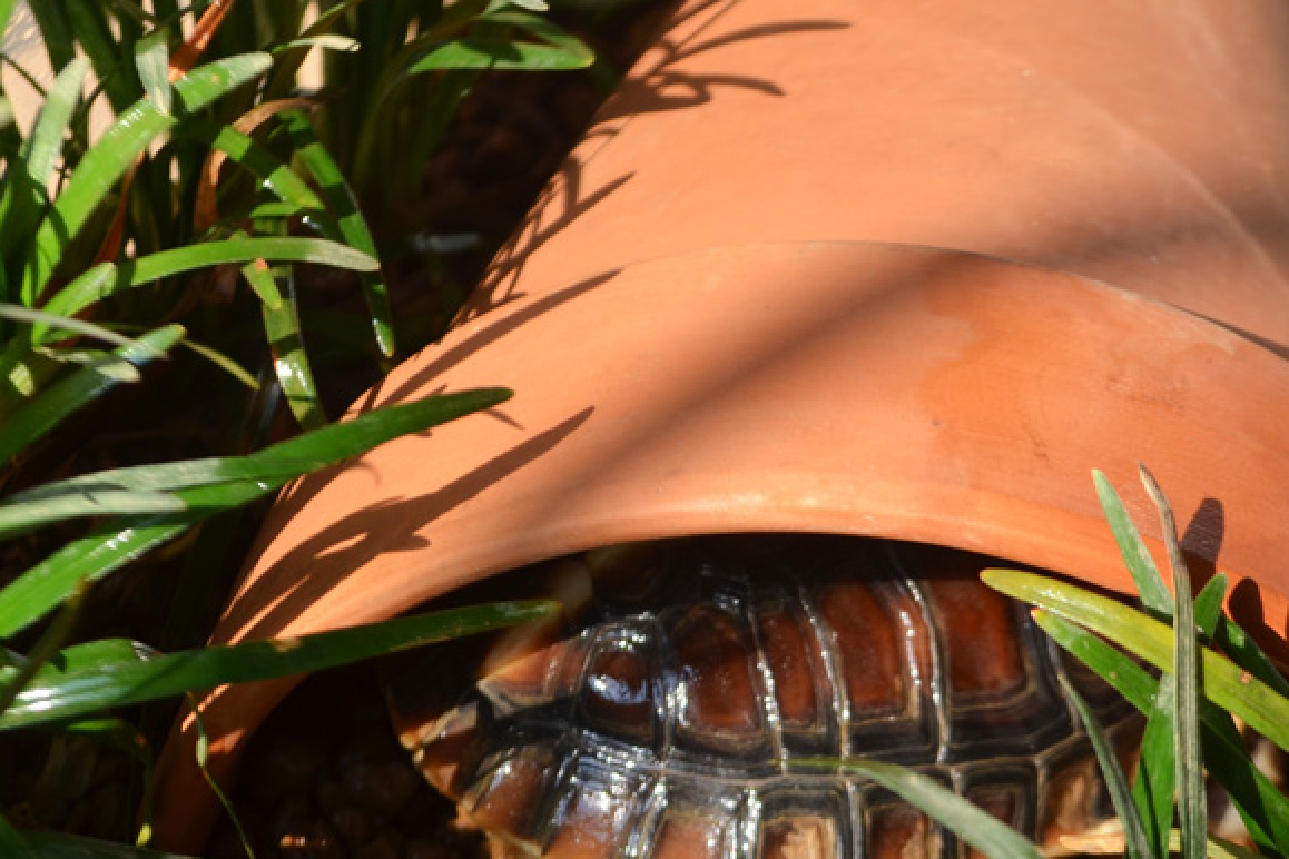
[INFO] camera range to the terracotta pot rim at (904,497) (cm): 30
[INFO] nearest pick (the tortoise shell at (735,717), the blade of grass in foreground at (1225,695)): blade of grass in foreground
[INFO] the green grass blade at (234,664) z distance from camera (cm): 29
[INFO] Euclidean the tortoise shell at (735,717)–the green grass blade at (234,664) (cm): 10
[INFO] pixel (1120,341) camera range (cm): 32
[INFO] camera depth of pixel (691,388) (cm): 31
